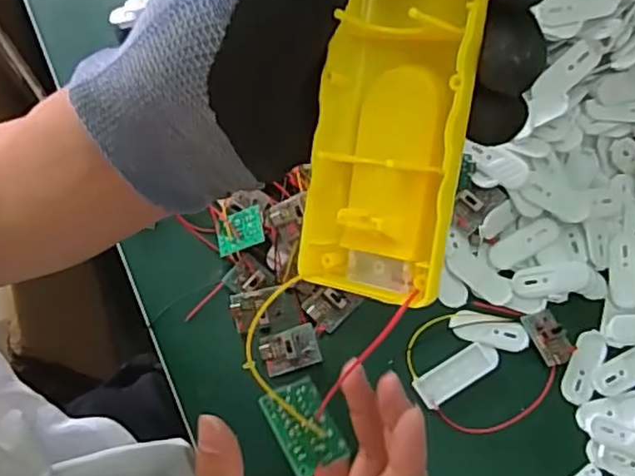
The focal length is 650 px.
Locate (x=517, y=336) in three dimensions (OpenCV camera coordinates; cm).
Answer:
(12.7, 6.4, 41.3)

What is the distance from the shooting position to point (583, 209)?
1.397 ft

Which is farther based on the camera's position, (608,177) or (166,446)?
(166,446)

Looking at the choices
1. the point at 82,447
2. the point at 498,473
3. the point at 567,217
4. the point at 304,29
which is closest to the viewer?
the point at 304,29

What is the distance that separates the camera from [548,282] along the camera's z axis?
1.383 feet

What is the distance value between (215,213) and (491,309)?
19.4 cm

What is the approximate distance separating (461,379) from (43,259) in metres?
0.254

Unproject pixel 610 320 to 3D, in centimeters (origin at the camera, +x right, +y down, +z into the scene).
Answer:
(18.6, 5.4, 41.5)

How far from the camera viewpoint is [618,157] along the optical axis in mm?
440

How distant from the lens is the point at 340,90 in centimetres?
18.9

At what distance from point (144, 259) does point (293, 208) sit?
10.6cm

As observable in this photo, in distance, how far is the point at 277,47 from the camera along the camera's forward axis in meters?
0.169

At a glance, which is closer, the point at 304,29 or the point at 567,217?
the point at 304,29

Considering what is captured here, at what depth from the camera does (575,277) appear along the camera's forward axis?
420 mm

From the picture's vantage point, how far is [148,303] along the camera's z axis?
425 millimetres

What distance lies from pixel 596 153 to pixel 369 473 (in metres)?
0.269

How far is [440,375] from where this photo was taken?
40.3cm

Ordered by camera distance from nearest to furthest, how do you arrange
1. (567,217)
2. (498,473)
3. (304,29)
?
1. (304,29)
2. (498,473)
3. (567,217)

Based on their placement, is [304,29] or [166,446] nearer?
[304,29]

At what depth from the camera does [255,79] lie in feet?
0.571

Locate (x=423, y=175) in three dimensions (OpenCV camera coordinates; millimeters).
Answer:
(28, -16, 178)

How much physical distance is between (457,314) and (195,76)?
292 mm
